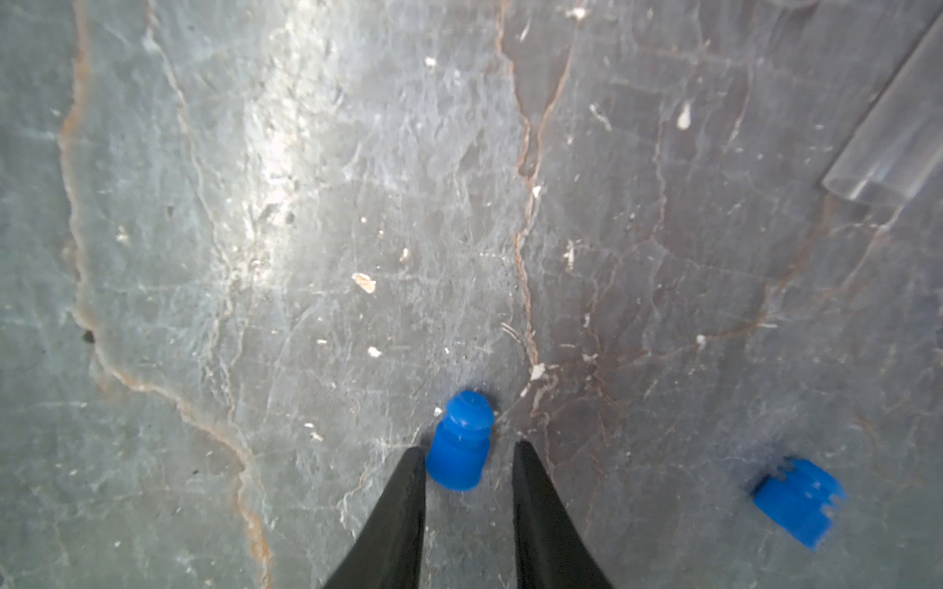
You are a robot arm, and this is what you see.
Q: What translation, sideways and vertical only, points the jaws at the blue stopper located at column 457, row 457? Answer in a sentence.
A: Adjust 0.3 cm to the left and 0.6 cm up.
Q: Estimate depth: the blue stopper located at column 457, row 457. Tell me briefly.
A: Estimated at 9.3 cm.
